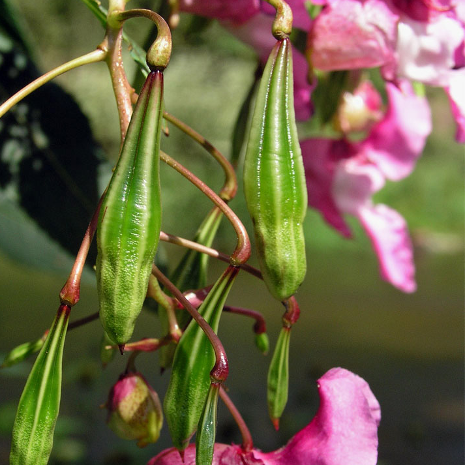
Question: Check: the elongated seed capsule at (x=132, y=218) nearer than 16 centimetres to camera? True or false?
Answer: True.

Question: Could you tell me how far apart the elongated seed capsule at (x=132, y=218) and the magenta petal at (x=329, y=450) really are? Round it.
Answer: 4 centimetres.

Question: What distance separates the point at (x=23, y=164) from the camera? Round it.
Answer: 16 centimetres.

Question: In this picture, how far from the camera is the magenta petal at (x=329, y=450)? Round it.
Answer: 13 centimetres.

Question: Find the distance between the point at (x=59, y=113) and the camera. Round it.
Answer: 16 centimetres.

